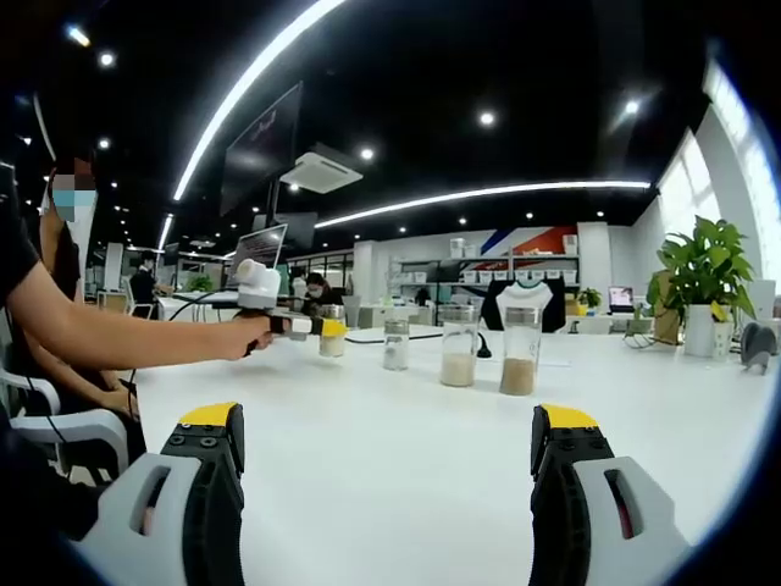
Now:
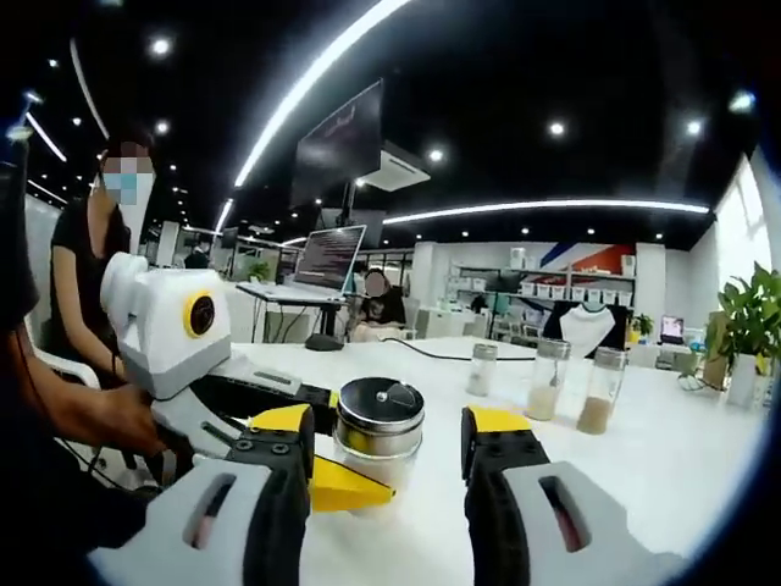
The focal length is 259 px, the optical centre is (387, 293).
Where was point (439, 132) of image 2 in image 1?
[369, 130]
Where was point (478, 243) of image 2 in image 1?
[417, 237]
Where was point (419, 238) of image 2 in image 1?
[357, 238]
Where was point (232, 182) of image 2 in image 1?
[171, 197]
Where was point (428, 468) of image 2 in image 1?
[326, 430]
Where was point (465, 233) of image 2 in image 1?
[403, 229]
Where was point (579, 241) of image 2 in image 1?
[518, 226]
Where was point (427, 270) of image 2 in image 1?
[368, 268]
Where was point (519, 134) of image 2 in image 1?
[450, 127]
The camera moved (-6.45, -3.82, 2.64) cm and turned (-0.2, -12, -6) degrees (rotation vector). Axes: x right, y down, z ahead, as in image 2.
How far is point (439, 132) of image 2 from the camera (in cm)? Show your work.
Match in image 1: (369, 130)
Lens distortion: too large to triangulate
Depth by eye ≈ 261.5 cm
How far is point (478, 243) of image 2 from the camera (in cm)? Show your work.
Match in image 1: (417, 237)
Lens distortion: small
Corrected for the turn = (417, 237) rotated by (0.2, 12, 6) degrees = (480, 240)
Shift in y = 240 − 243 = -3 px, too small to triangulate
Depth by eye ≈ 559.7 cm
